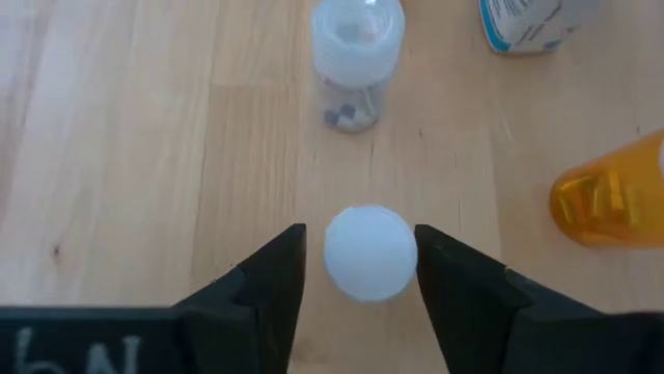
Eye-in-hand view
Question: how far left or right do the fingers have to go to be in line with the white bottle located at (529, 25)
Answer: About 3.2 inches to the right, I think.

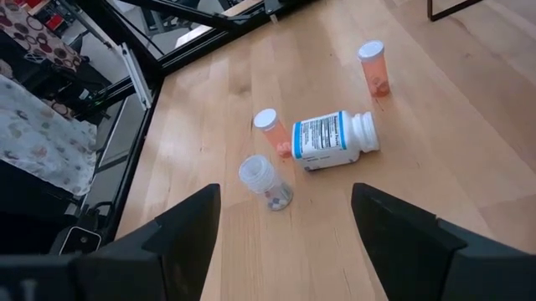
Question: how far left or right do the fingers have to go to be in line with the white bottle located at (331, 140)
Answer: About 2.0 inches to the right, I think.

